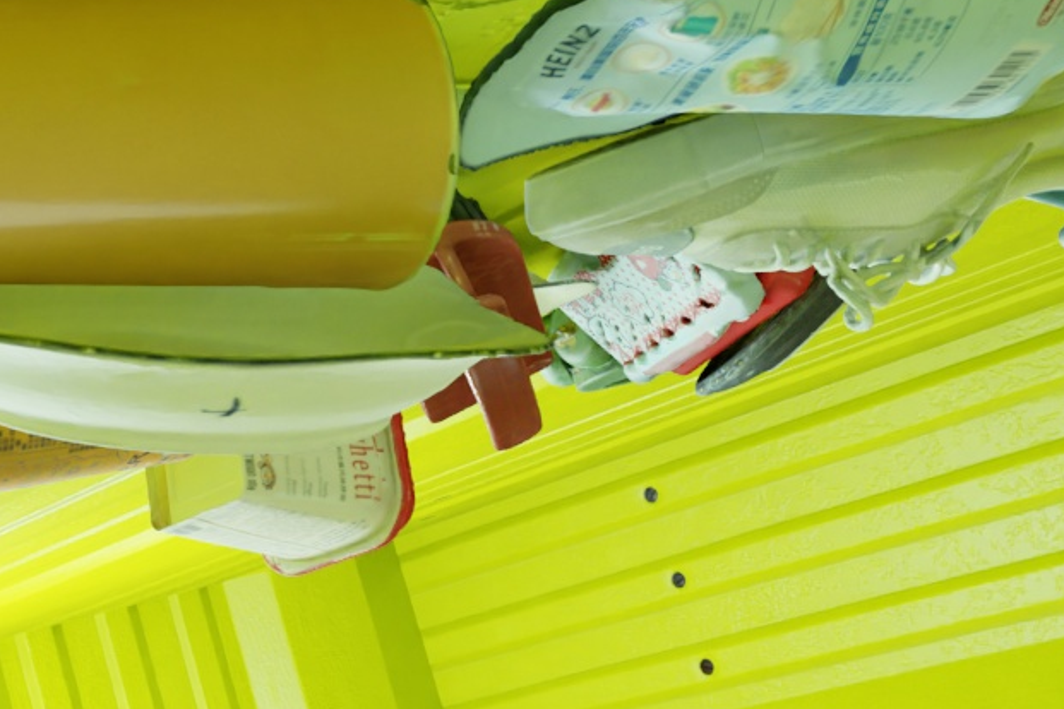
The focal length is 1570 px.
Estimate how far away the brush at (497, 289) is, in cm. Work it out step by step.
Edge pixels: (500, 225), (494, 446)
Actual span parallel to the image plane ≈ 9.0 cm
Span in pixels = √((500 − 494)² + (446 − 225)²) = 221 px
Distance = focal length × actual span / span in pixels = 1570 × 9.0 / 221 = 63.9 cm
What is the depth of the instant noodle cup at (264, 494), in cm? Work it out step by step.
Edge pixels: (152, 523), (410, 470)
Actual span parallel to the image plane ≈ 14.7 cm
Span in pixels = √((410 − 152)² + (523 − 470)²) = 263 px
Distance = focal length × actual span / span in pixels = 1570 × 14.7 / 263 = 87.8 cm
